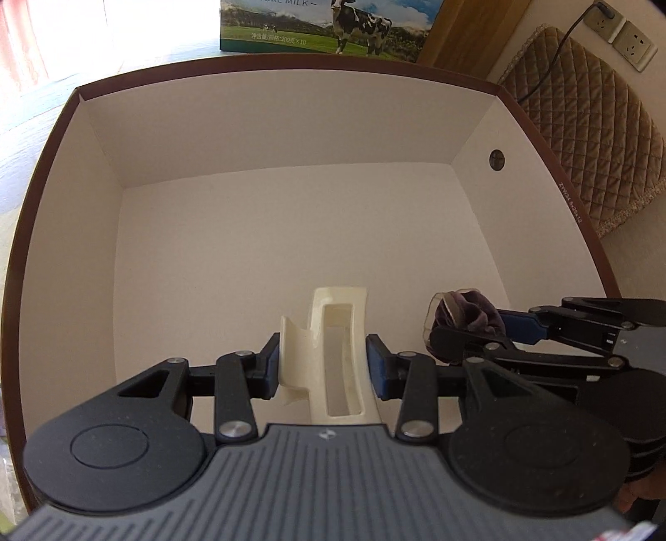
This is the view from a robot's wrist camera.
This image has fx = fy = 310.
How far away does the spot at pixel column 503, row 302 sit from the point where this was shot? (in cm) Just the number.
25.7
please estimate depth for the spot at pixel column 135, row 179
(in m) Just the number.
0.222
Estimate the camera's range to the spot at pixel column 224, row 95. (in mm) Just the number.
178
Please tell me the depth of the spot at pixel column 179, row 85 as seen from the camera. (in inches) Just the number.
6.2
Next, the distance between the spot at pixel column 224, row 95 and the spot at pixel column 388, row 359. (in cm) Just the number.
18.8
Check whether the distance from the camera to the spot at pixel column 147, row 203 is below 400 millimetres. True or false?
True.
